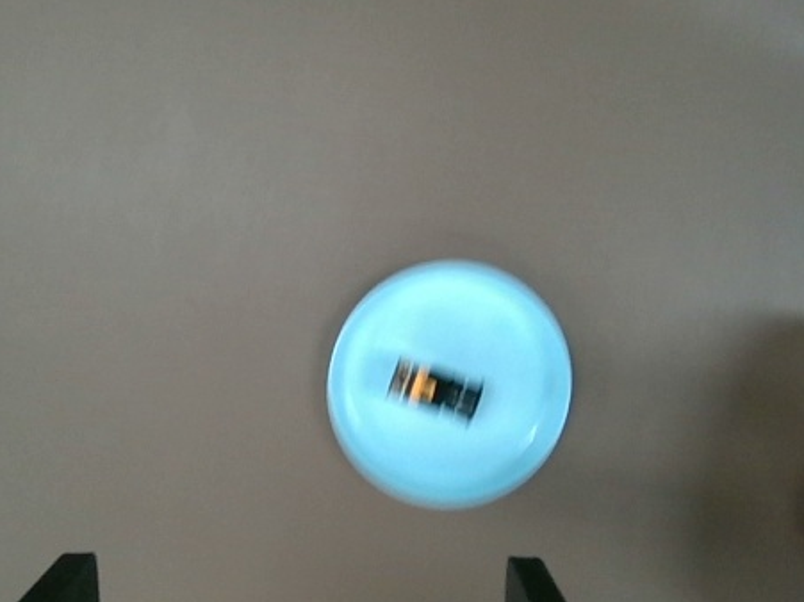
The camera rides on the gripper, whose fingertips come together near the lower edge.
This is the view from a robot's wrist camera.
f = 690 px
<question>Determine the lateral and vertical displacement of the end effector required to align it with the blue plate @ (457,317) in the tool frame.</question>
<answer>3.8 inches to the right, then 1.6 inches up</answer>
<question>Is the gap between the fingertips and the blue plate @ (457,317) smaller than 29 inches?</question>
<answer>yes</answer>
